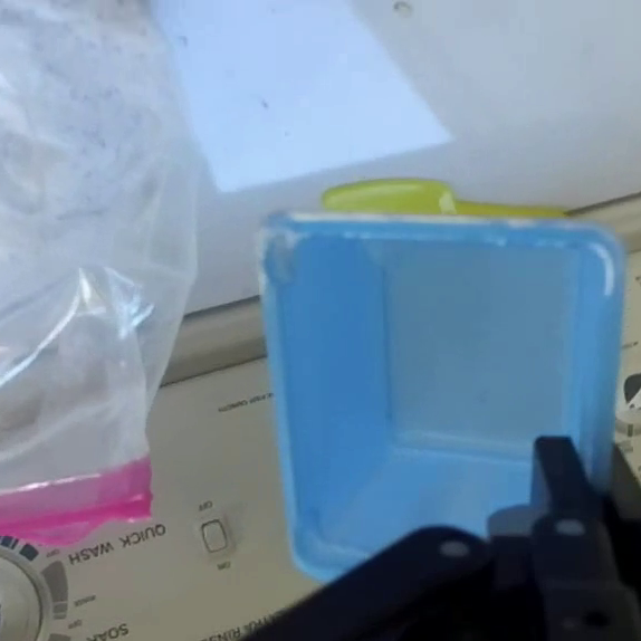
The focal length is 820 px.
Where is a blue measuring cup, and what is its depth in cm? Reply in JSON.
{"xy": [430, 346], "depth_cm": 19.9}
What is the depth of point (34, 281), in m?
0.34
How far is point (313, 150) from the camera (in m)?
0.39
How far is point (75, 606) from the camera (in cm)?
40.7
